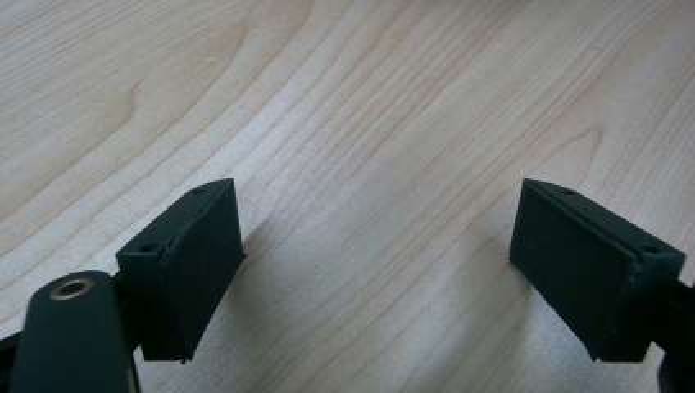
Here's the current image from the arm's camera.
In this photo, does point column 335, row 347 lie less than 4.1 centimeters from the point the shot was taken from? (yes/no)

no

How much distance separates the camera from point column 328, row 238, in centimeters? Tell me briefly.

In this image, the depth of point column 328, row 238 is roughly 10.7 centimeters.

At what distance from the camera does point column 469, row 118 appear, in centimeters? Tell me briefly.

Relative to the camera, point column 469, row 118 sits at a depth of 12.7 centimeters.

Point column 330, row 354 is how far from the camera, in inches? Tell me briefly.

Measured from the camera, point column 330, row 354 is 3.7 inches away.

